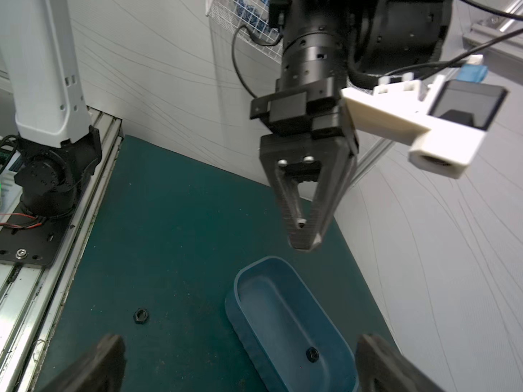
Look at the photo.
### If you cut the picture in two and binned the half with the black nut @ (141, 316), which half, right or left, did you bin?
left

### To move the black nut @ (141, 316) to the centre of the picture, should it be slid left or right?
right

